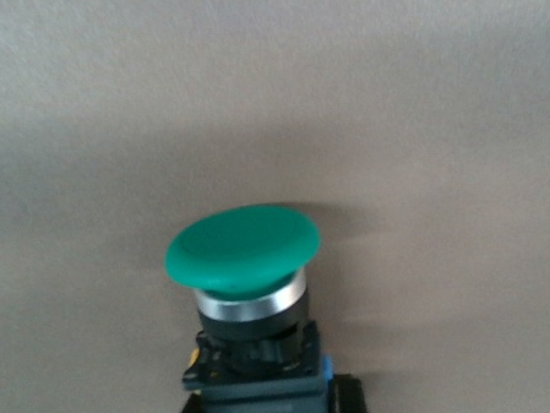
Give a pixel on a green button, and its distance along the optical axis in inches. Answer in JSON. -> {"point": [248, 292], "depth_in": 4.4}
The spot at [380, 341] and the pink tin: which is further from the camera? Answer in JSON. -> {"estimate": null}
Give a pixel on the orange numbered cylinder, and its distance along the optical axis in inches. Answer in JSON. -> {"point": null, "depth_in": null}
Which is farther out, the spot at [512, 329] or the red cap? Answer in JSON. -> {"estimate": null}
